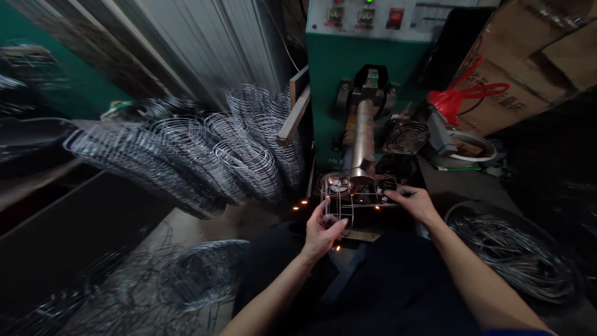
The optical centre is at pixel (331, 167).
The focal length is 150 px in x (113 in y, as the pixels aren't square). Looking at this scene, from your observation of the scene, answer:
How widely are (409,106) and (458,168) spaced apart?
62.4cm

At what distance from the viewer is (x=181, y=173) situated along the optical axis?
645 millimetres

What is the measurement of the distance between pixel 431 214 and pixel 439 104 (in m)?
0.46

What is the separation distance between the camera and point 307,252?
0.29 meters

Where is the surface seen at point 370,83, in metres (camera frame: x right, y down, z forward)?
(0.094, -0.266, 0.348)

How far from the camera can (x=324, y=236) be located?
28.7cm

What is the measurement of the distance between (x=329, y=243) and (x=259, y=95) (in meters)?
0.84

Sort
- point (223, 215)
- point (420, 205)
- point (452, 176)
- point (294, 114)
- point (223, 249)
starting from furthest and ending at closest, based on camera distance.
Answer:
point (223, 215), point (452, 176), point (223, 249), point (294, 114), point (420, 205)

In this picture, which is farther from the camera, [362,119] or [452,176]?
[452,176]

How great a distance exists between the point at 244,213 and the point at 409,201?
100.7cm

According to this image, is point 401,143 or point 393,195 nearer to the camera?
point 393,195

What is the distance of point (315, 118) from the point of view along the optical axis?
54.5 centimetres

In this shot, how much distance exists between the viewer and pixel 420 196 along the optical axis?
32.1 cm

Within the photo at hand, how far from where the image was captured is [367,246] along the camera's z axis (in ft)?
2.54

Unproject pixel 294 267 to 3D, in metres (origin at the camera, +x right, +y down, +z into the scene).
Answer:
(-0.072, 0.255, 0.283)

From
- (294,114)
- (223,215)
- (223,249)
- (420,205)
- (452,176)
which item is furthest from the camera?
(223,215)

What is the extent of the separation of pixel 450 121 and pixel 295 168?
2.155 feet

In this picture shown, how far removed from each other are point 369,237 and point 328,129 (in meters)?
0.75

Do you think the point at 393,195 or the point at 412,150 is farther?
the point at 412,150

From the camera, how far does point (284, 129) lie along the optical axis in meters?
0.36

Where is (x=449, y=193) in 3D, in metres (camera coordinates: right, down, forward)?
(0.592, 0.170, 0.730)

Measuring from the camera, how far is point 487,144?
0.79 metres

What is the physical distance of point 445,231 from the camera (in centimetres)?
28.8
